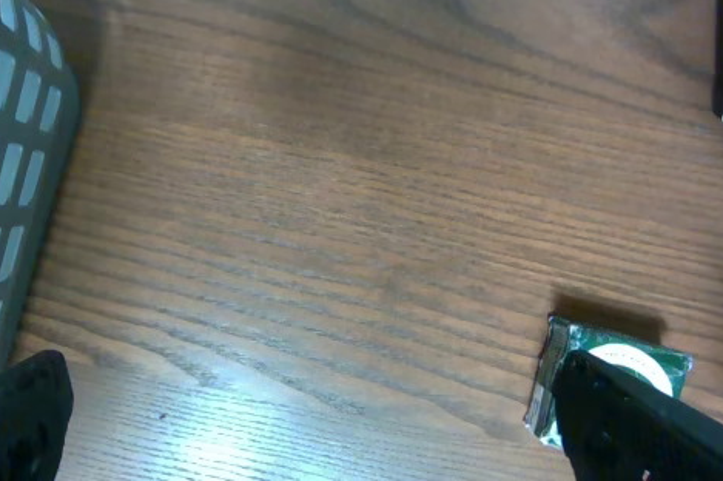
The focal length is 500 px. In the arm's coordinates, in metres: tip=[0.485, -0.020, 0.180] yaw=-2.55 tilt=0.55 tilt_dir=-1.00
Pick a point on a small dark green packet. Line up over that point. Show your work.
Small dark green packet: at (659, 364)
Spot straight below the gripper: (301, 295)
Gap right in the picture: about 0.179 m
Gap up in the picture: about -0.030 m
Picture right, in the arm's axes = (cos(yaw), sin(yaw)) = (cos(-2.55), sin(-2.55)) = (-0.830, -0.558)
Picture up, in the arm's axes = (-sin(yaw), cos(yaw)) = (0.558, -0.830)
Move = gap right * picture right + gap up * picture up = 0.179 * (-0.830, -0.558) + (-0.030) * (0.558, -0.830) = (-0.165, -0.075) m
New position = tip + move = (0.485, -0.020) + (-0.165, -0.075) = (0.320, -0.095) m
Length of the move = sqrt((-0.165)^2 + (-0.075)^2) = 0.181 m
Lined up before the move (within 0.02 m)? 0.181 >= 0.02, so no
